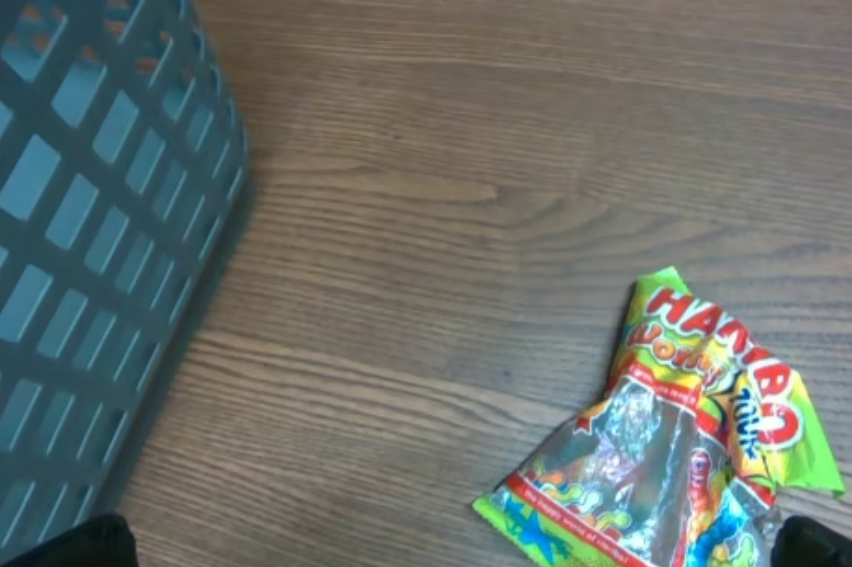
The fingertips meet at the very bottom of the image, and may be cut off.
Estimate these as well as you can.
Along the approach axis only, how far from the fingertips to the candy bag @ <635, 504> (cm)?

13.5

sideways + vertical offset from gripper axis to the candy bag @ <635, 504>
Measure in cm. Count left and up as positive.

[-8.4, -11.1]

